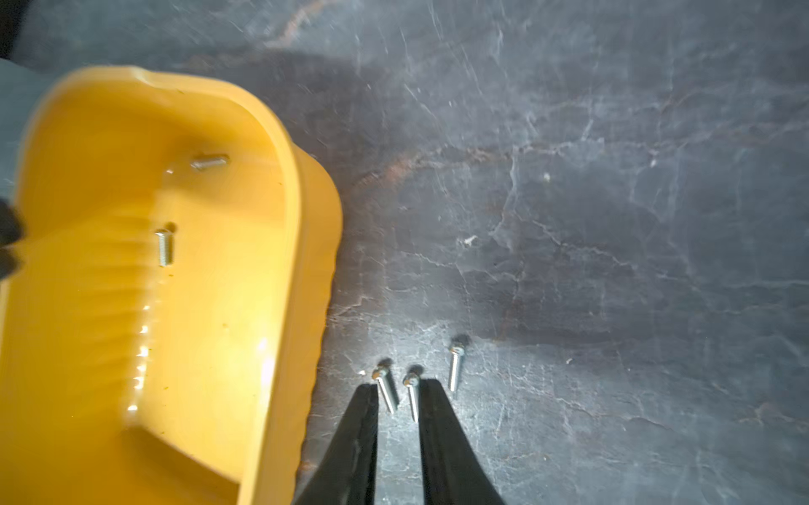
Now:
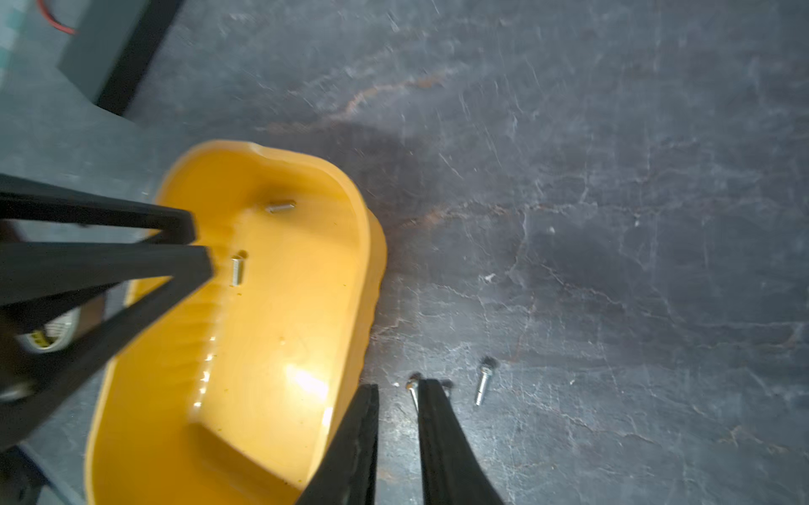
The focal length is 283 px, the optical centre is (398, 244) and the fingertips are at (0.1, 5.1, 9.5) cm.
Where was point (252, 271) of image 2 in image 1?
[183, 247]
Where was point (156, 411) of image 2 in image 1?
[80, 417]
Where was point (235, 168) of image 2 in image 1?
[132, 112]
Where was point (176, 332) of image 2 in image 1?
[95, 325]
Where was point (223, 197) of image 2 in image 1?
[130, 154]
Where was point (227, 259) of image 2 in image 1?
[150, 233]
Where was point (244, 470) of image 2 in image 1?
[193, 476]
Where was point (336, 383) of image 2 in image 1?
[273, 372]
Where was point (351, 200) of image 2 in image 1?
[274, 141]
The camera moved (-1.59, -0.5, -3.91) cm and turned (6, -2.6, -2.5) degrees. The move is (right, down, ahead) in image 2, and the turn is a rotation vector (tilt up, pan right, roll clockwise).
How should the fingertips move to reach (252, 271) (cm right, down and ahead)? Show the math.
Match in image 1: (183, 247)
Lens distortion: small
Corrected for the turn = (183, 247) rotated by (-6, 2.6, 2.5) degrees = (201, 267)
Parallax in x = 201 − 252 = -51 px
Pixels from centre = 201 − 398 = -197 px
Depth = (focal length × move right − pixels from centre × move ahead) ÷ parallax = (283 × (-1.59) − (-197) × (-3.91)) ÷ (-51) = (-449.97 − 770.27) ÷ (-51) = -1220.24 ÷ (-51) = 23.9 cm
Right of the camera = (x − centre x) × depth ÷ focal length = (252 − 398) × 23.9 ÷ 283 = -12.3 cm
Down from the camera = (y − centre y) × depth ÷ focal length = (271 − 244) × 23.9 ÷ 283 = 2.3 cm
From the fingertips = (right, down, depth) − fingertips = (-12.3, 2.3, 23.9) − (0.1, 5.1, 9.5) = (-12.4, -2.8, 14.4) cm
Between the fingers? no
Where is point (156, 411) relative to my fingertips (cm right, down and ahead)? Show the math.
Match in image 1: (80, 417)
Lens distortion: small
Corrected for the turn = (80, 417) rotated by (-6, 2.6, 2.5) degrees = (80, 436)
Parallax in x = 80 − 156 = -76 px
Pixels from centre = 80 − 398 = -318 px
Depth = (focal length × move right − pixels from centre × move ahead) ÷ parallax = (283 × (-1.59) − (-318) × (-3.91)) ÷ (-76) = (-449.97 − 1243.38) ÷ (-76) = -1693.35 ÷ (-76) = 22.3 cm
Right of the camera ≈ -19.1 cm
Down from the camera ≈ 12.4 cm
From the fingertips = (right, down, depth) − fingertips = (-19.1, 12.4, 22.3) − (0.1, 5.1, 9.5) = (-19.2, 7.3, 12.8) cm
Between the fingers? no
